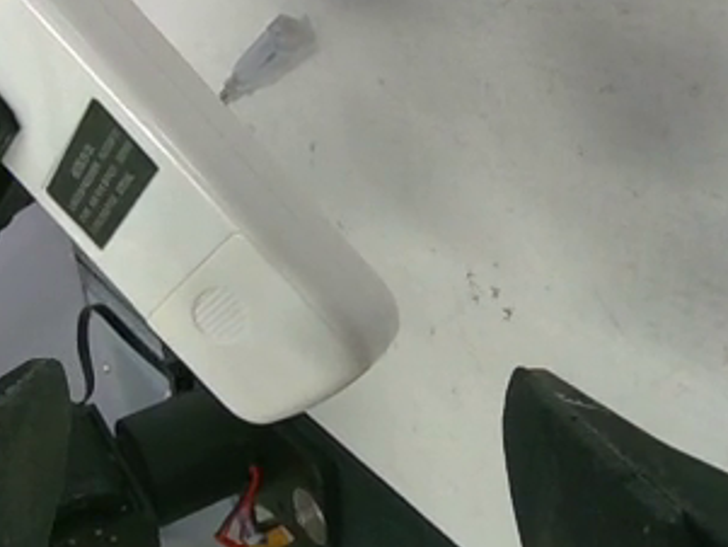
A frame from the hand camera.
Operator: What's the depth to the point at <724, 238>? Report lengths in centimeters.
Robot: 21.4 centimeters
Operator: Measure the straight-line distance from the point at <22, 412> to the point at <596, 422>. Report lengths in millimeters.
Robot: 72 millimeters
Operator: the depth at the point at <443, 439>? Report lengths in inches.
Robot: 13.7 inches
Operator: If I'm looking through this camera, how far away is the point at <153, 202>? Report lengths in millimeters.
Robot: 171 millimeters
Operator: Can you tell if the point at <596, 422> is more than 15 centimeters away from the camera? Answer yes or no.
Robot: no
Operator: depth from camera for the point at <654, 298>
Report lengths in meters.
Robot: 0.238 meters
